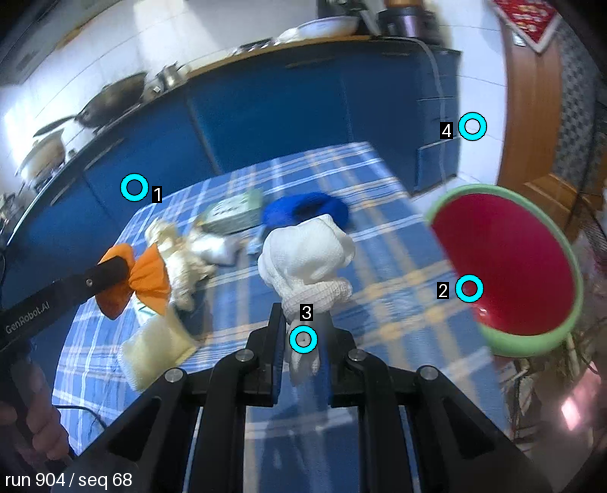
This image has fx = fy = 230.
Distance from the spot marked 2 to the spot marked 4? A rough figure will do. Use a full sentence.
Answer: The segment joining the spot marked 4 and the spot marked 2 has a length of 106 centimetres.
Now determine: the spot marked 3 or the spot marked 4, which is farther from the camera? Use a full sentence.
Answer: Checking the spot marked 3 against the spot marked 4, the farther from the camera turns out to be the spot marked 4.
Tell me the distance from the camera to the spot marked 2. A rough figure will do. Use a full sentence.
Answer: From the viewpoint of this photo, the spot marked 2 is 37 centimetres away.
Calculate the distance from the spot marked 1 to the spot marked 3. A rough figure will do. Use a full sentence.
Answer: The spot marked 1 and the spot marked 3 sit about 69 centimetres from each other.
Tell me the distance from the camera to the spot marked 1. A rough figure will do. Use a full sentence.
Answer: The spot marked 1 is at a depth of 54 centimetres.
